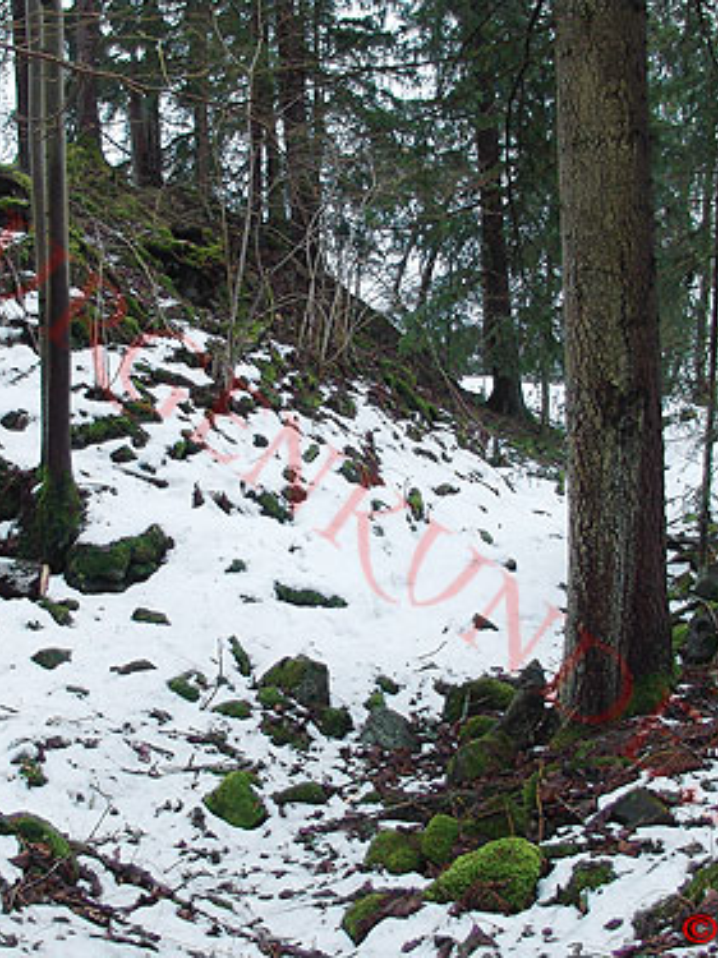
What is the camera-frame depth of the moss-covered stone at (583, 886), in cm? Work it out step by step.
Edges: (607, 860), (565, 906)
Real span across the line of sight ≈ 21.0 cm
Apparent span = √((607 - 565)² + (906 - 860)²) = 62 px
Focal length ≈ 830 px
Depth = focal length × real span / apparent span = 830 × 21.0 / 62 = 281.1 cm
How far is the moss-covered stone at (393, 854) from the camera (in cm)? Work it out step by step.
Edges: (363, 859), (422, 859)
Real span across the line of sight ≈ 25.0 cm
Apparent span = 422 - 363 = 59 px
Depth = focal length × real span / apparent span = 830 × 25.0 / 59 = 351.7 cm
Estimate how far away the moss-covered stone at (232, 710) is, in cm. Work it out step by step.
Edges: (213, 706), (252, 713)
Real span across the line of sight ≈ 25.0 cm
Apparent span = √((252 - 213)² + (713 - 706)²) = 40 px
Depth = focal length × real span / apparent span = 830 × 25.0 / 40 = 518.8 cm
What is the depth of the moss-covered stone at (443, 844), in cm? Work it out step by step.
Edges: (441, 814), (441, 868)
Real span across the line of sight ≈ 22.6 cm
Apparent span = 868 - 814 = 54 px
Depth = focal length × real span / apparent span = 830 × 22.6 / 54 = 347.4 cm
